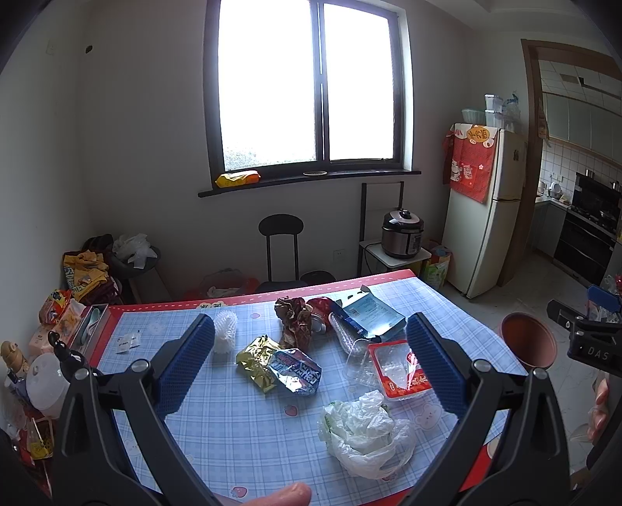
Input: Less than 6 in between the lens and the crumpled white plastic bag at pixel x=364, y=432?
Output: No.
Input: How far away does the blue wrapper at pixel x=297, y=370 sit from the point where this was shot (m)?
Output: 0.457 m.
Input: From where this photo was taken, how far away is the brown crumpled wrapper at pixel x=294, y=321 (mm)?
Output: 538 mm.
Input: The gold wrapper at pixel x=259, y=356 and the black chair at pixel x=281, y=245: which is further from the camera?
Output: The black chair.
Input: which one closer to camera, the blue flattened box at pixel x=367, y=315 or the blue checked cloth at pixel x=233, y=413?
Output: The blue checked cloth.
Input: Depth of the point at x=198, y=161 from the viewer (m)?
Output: 1.138 m.
